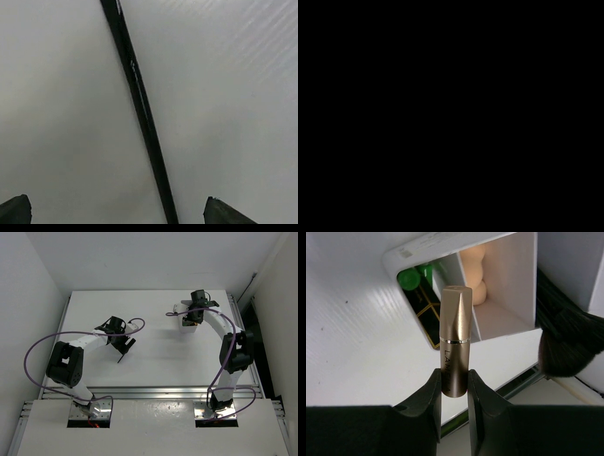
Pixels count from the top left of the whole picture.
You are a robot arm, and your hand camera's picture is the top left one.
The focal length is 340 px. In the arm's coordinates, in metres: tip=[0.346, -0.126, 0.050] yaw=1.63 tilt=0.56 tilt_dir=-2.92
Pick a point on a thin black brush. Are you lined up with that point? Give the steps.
Thin black brush: at (142, 118)
Where the gripper would land: (127, 172)
Error right in the picture: about 0.009 m
Error up in the picture: about 0.032 m
Picture right, in the arm's axes = (cos(yaw), sin(yaw)) = (cos(1.63), sin(1.63)) = (-0.059, 0.998)
Picture up, in the arm's axes = (-sin(yaw), cos(yaw)) = (-0.998, -0.059)
Move = error right * picture right + error up * picture up = 0.009 * (-0.059, 0.998) + 0.032 * (-0.998, -0.059) = (-0.032, 0.007) m
Target = tip + move = (0.346, -0.126) + (-0.032, 0.007) = (0.314, -0.119) m
Distance to move = sqrt((-0.032)^2 + 0.007^2) = 0.033 m
Lined up (within 0.02 m)? 0.033 >= 0.02, so no
